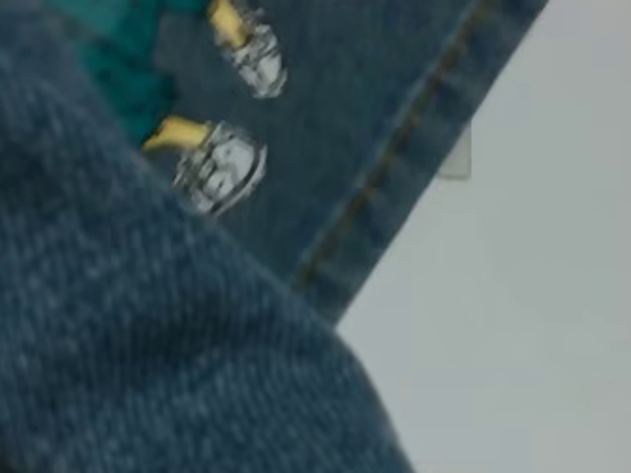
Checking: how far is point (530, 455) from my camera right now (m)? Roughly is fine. 0.34 m
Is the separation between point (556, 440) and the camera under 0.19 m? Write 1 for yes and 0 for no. 0
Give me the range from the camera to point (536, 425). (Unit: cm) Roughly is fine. 35 cm
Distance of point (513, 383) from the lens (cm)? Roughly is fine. 34 cm
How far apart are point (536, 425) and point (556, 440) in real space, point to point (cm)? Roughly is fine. 1 cm
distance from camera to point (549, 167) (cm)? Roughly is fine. 34 cm
